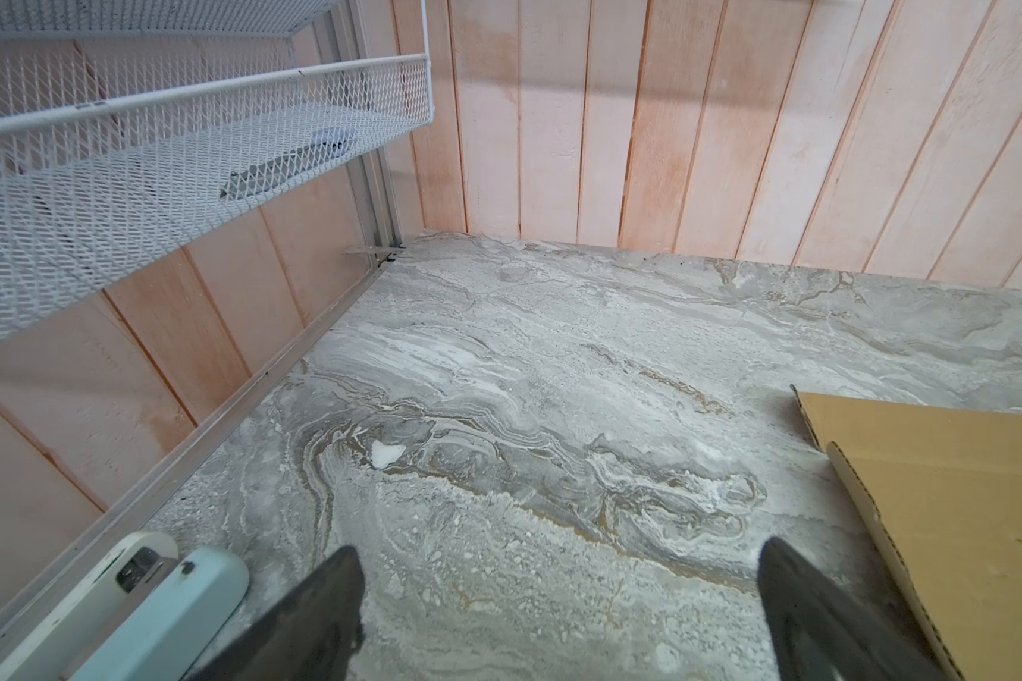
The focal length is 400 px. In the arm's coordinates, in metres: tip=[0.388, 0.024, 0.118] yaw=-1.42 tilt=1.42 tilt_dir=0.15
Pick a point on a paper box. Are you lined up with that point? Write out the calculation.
Paper box: pixel (989, 511)
Going straight down, the gripper lands: below the image
Offset right in the image ≈ 0.252 m
Offset up in the image ≈ 0.084 m
Image right, in the arm's axes = (cos(yaw), sin(yaw)) = (cos(-1.42), sin(-1.42)) = (0.150, -0.989)
Image up, in the arm's axes = (-sin(yaw), cos(yaw)) = (0.989, 0.150)
Move = offset right × image right + offset up × image up = 0.252 × (0.150, -0.989) + 0.084 × (0.989, 0.150) = (0.121, -0.237) m
Goal = tip + move = (0.388, 0.024) + (0.121, -0.237) = (0.509, -0.213) m
Length of the move = √(0.121² + (-0.237)²) = 0.266 m
Lined up (within 0.02 m)? 0.266 ≥ 0.02, so no
